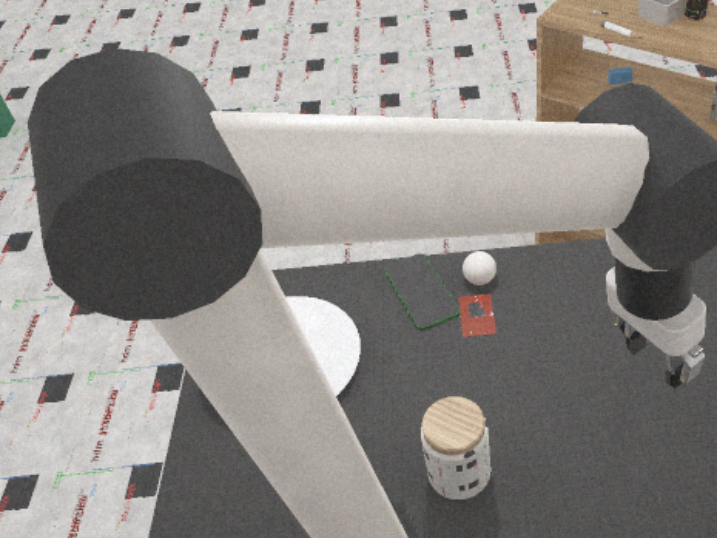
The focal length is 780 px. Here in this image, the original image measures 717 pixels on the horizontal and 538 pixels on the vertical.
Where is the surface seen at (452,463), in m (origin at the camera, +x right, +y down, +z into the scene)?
(0.119, 0.244, 0.971)

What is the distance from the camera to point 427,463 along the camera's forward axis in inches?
39.99

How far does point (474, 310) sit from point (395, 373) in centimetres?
17.3

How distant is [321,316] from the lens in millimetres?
1298

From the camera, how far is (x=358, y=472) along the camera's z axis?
638mm

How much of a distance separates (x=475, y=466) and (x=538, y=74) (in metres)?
1.393

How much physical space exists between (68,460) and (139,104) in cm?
218.9

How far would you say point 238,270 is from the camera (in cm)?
41.5

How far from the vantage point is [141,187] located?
0.363 meters

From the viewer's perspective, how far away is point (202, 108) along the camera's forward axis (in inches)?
16.49

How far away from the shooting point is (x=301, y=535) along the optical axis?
1.052m

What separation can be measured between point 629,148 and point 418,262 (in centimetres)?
84.7

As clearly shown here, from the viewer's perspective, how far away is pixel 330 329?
127.9cm

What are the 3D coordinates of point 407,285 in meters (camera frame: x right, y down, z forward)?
(0.085, 0.029, 1.320)

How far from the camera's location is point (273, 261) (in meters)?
2.803

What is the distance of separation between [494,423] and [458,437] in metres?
0.167

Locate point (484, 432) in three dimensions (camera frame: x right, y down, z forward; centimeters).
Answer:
(16.2, 20.9, 98.3)

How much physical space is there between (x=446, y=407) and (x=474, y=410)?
0.036 m
